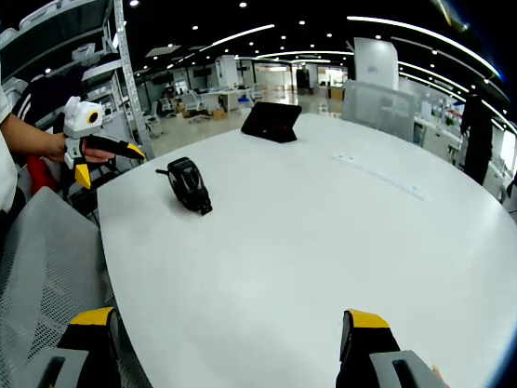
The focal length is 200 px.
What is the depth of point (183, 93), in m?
4.604
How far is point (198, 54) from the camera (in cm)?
432.1
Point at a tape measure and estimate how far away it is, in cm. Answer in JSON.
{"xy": [188, 182], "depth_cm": 32.7}
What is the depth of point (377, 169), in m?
0.393
